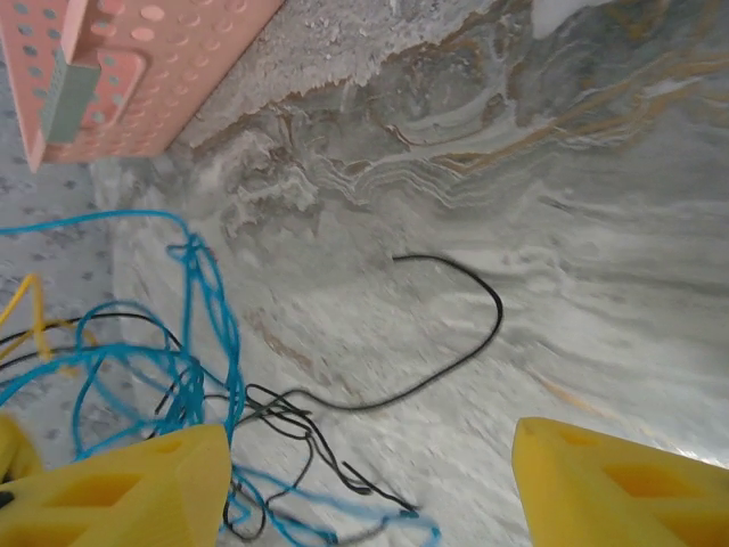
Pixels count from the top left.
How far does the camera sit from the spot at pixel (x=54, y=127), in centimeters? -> About 22.7 cm.
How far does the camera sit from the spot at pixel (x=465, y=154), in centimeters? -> That's 14.7 cm.
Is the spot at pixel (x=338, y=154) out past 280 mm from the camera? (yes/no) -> No
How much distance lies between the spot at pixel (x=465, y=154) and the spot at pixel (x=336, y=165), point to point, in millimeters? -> About 66 mm.
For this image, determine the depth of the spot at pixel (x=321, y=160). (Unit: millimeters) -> Around 201 mm.
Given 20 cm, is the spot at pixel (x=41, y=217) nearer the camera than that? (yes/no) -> No
